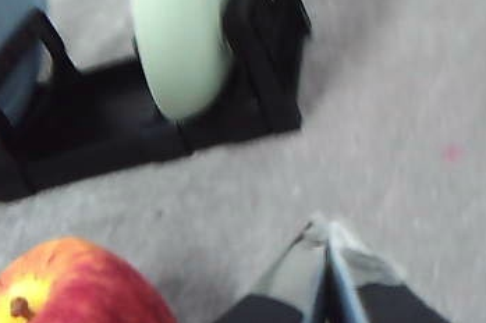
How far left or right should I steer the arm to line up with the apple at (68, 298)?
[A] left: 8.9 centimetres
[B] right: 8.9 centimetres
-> A
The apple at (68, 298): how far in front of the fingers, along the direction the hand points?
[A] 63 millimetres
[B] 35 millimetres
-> A
